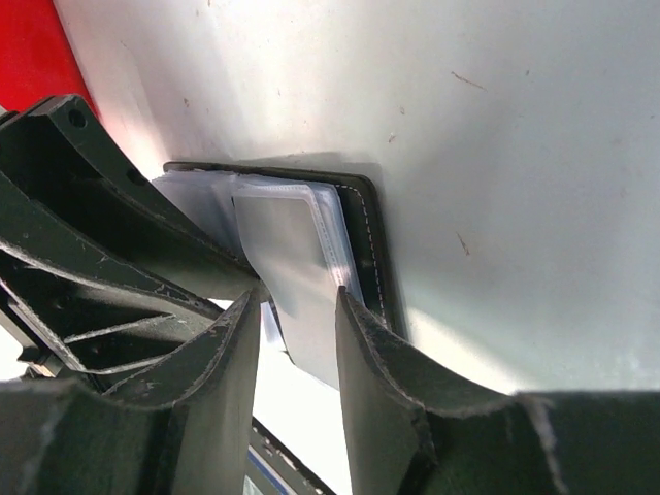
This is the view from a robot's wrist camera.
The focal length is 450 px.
Question: Distance of the spot at pixel (x=22, y=226) from the lens?
a: 0.149 m b: 0.106 m c: 0.209 m
Answer: a

Question: the spot at pixel (x=401, y=388) or the spot at pixel (x=75, y=259) nearer to camera
a: the spot at pixel (x=401, y=388) b: the spot at pixel (x=75, y=259)
Answer: a

Question: Quick one: depth of the spot at pixel (x=195, y=267)?
a: 0.120 m b: 0.197 m
Answer: b

Question: Please tell me the depth of the spot at pixel (x=171, y=157) as seen from the camera.
a: 0.036 m b: 0.241 m c: 0.128 m d: 0.068 m
Answer: b

Question: The spot at pixel (x=311, y=69) or the spot at pixel (x=218, y=327): which one is farther away from the camera?
a: the spot at pixel (x=311, y=69) b: the spot at pixel (x=218, y=327)
Answer: a

